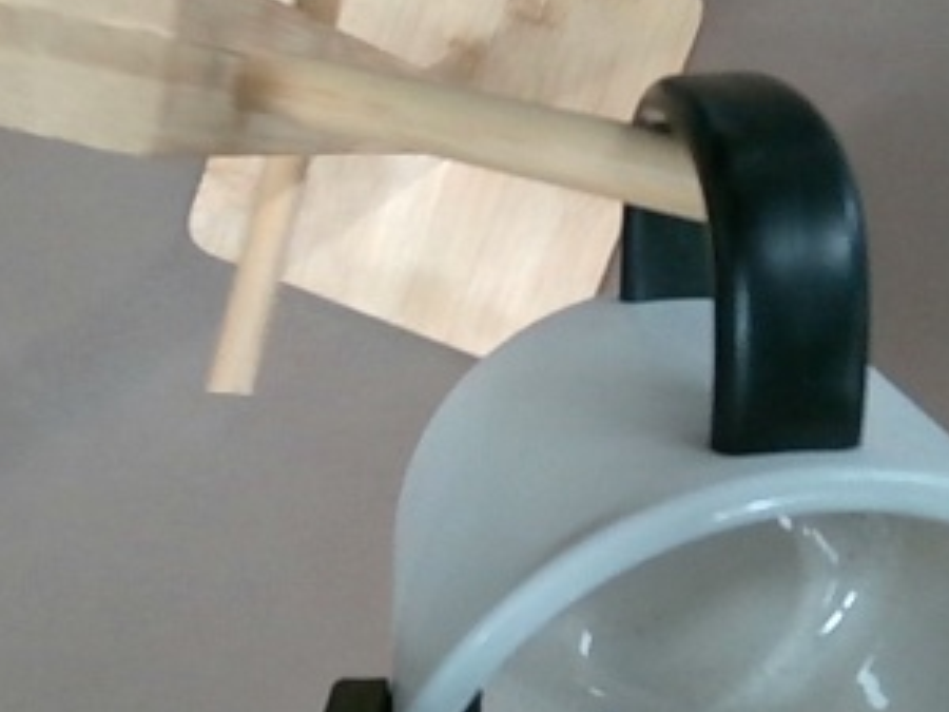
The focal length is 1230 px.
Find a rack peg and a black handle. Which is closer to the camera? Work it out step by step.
Rack peg: at (469, 137), depth ~ 16.9 cm
Black handle: at (779, 270), depth ~ 12.5 cm
Depths: 12.5 < 16.9
Closer: black handle
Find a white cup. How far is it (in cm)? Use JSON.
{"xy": [820, 634], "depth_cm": 21.4}
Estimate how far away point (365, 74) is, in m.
0.17
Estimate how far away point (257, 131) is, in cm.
17.6
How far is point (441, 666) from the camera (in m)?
0.13
